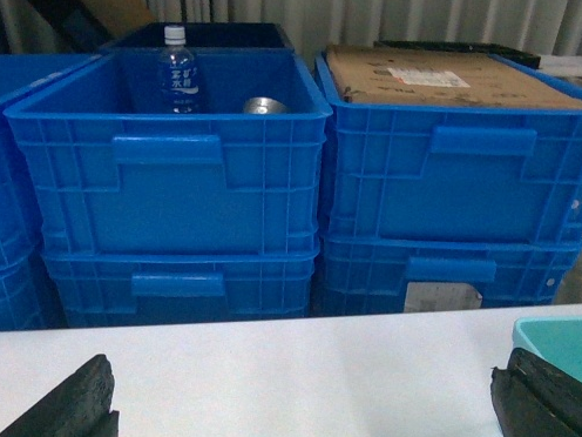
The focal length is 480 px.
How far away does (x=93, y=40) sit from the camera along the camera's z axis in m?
1.188

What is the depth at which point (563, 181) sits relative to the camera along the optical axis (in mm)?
540

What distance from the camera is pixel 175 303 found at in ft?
1.792

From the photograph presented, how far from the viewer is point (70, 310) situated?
0.547 metres

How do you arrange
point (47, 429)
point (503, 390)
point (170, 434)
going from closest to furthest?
point (47, 429) → point (503, 390) → point (170, 434)

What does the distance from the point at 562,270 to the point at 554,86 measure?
0.798 ft

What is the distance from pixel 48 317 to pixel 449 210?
49.2 centimetres

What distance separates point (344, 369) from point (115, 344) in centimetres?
22.9

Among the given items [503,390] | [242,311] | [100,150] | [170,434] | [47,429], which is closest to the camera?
[47,429]

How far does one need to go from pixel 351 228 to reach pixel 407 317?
0.120 meters

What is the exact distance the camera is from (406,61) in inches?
31.01

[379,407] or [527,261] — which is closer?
[379,407]

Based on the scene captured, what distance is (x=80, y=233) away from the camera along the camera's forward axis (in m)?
0.501

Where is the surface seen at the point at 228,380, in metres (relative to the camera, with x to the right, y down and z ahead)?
(-0.058, 0.151, 0.431)

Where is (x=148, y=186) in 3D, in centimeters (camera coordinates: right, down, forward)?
(-14.5, -3.2, 48.0)

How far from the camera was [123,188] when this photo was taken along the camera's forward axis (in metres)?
0.479

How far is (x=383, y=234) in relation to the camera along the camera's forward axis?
56.7cm

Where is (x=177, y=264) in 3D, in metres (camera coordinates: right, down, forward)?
(-0.125, 0.052, 0.519)

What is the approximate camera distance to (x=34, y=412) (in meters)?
0.075

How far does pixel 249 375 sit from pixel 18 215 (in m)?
0.297

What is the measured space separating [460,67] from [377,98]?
0.322m

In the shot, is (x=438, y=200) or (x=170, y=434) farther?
(x=438, y=200)

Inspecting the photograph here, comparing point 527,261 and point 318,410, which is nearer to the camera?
point 318,410
